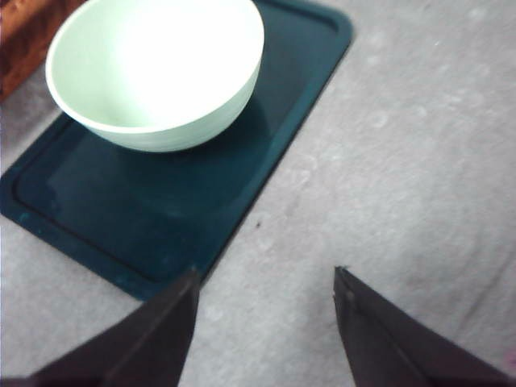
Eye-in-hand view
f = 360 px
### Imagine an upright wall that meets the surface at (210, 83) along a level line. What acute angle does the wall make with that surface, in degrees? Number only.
64

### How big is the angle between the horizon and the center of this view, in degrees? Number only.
64

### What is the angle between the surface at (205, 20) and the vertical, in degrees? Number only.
28

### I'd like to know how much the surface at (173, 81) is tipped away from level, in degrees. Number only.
18

